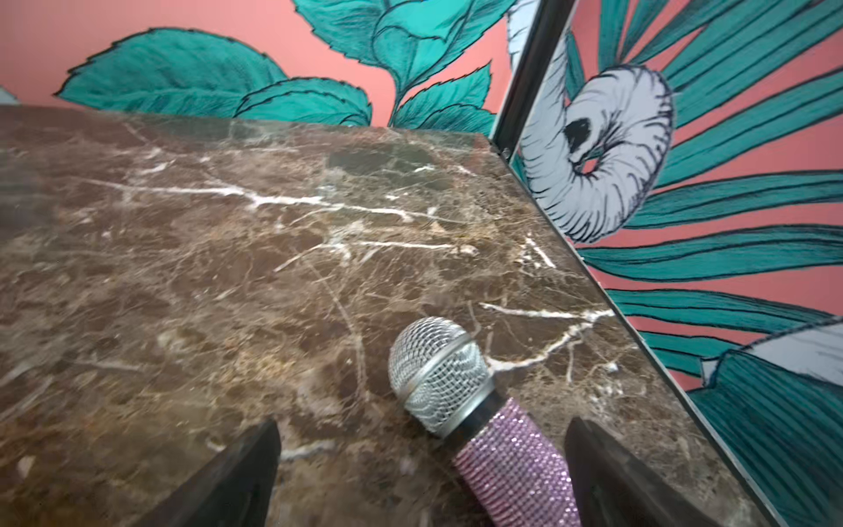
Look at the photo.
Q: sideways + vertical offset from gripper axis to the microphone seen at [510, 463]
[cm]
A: Shift 3.9 centimetres right and 3.8 centimetres down.
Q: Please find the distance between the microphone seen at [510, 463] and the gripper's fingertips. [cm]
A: It measures 5.7 centimetres.
